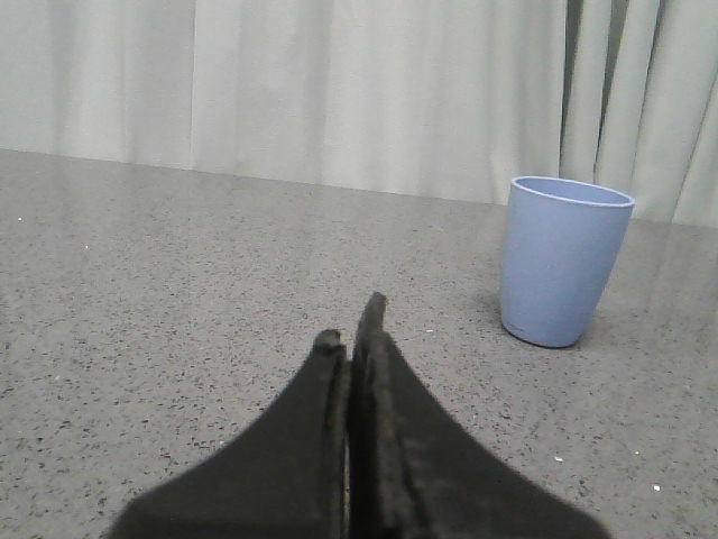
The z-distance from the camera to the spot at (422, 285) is 46.2 cm.
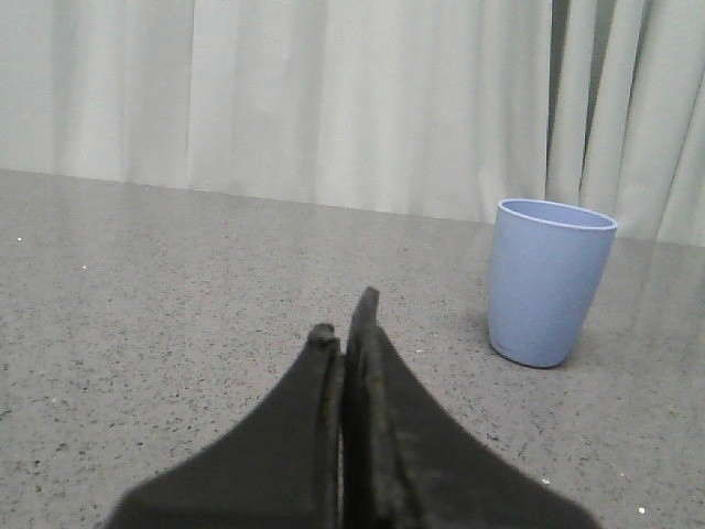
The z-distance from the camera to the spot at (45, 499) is 22.0 cm.
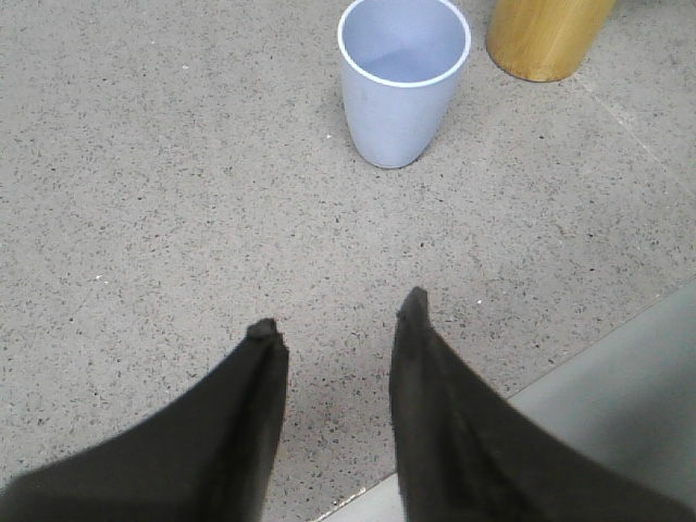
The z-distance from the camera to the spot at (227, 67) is 44.1 cm.
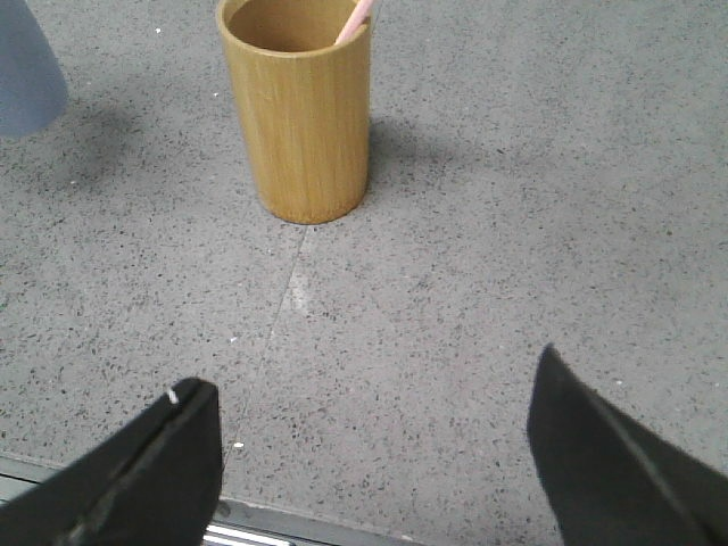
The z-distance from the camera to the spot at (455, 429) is 29.7 cm.
